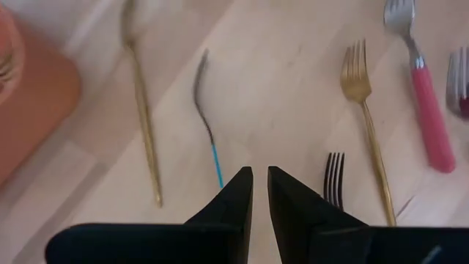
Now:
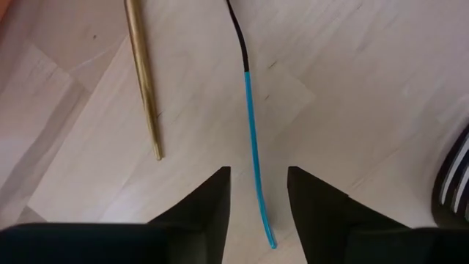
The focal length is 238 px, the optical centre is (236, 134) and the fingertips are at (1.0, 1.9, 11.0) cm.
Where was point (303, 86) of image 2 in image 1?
[246, 148]
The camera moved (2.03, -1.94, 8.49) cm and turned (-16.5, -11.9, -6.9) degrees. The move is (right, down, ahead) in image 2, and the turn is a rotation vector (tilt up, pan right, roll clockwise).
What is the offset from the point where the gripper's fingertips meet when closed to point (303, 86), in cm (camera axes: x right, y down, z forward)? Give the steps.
In image 1: (246, 148)
Lens distortion: small
With the camera's turn undone = (246, 148) rotated by (16.5, 11.9, 6.9) degrees = (300, 82)
Parallax in y = 82 - 86 = -4 px, too small to triangulate
Depth by eye ~ 11.7 cm
Right of the camera = (x - centre x) * depth / focal length = (303 - 236) * 11.7 / 238 = 3.3 cm
Down from the camera = (y - centre y) * depth / focal length = (86 - 134) * 11.7 / 238 = -2.4 cm
Offset = (right, down, depth) - fingertips = (3.3, -2.4, 11.7) - (1.0, 1.9, 11.0) = (2.3, -4.3, 0.7) cm
If I closed now, would that point be between the fingertips? no
